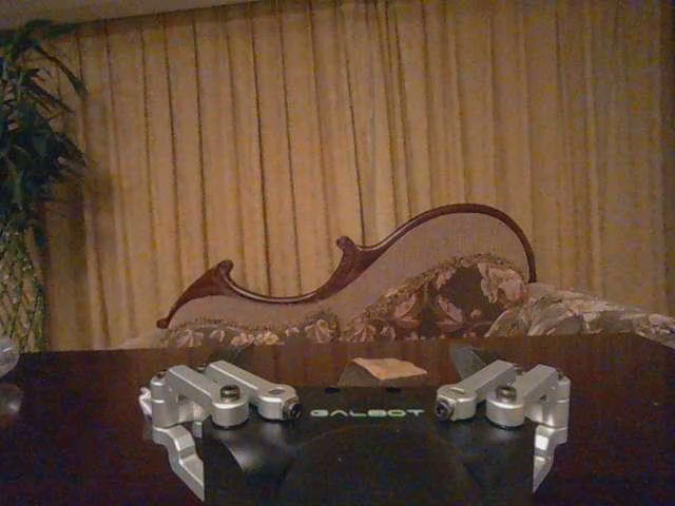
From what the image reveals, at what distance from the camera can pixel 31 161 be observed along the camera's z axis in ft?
6.078

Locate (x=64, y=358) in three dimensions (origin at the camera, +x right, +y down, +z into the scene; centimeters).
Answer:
(-44.0, 16.9, 67.1)

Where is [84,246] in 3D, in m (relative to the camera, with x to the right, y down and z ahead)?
(-1.515, -0.062, 2.502)

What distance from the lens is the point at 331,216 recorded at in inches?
93.56

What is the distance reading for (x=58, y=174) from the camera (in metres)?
2.106

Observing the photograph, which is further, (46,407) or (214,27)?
(214,27)

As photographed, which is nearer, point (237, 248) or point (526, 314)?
point (526, 314)

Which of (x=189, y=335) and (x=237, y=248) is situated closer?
(x=189, y=335)

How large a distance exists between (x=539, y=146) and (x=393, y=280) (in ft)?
4.061

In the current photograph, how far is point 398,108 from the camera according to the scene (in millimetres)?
2302

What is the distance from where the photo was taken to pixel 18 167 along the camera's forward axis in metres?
1.782

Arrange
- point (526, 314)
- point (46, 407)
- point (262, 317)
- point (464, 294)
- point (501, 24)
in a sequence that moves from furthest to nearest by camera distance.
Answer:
point (501, 24) > point (262, 317) > point (464, 294) > point (526, 314) > point (46, 407)

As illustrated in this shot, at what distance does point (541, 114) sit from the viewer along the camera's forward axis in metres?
2.241

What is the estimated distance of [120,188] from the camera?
8.128 ft

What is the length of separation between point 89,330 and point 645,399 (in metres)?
2.812

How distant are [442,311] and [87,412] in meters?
1.263

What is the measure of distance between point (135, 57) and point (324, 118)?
119.6cm

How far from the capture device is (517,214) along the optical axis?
2.277 metres

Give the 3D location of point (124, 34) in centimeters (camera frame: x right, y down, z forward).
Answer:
(-123.4, -132.1, 242.3)

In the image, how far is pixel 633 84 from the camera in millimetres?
2185

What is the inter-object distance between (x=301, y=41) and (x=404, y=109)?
707mm

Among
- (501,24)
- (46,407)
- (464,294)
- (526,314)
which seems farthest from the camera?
(501,24)

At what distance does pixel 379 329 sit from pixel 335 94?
1.427 metres
